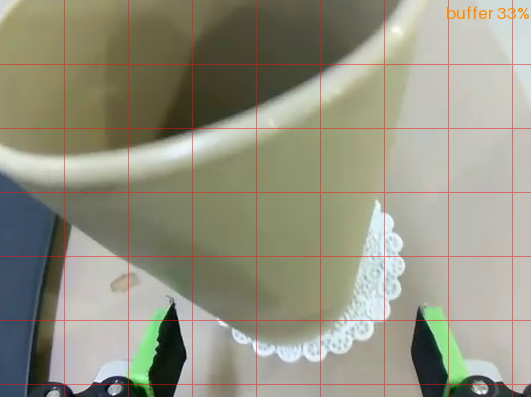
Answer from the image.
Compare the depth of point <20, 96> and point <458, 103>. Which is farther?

point <458, 103>

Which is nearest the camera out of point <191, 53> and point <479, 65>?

point <191, 53>

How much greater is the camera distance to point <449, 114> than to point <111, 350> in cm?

3.5 cm

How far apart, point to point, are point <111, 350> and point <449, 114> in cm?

22.7 cm

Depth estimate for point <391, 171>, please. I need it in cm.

21.9 cm

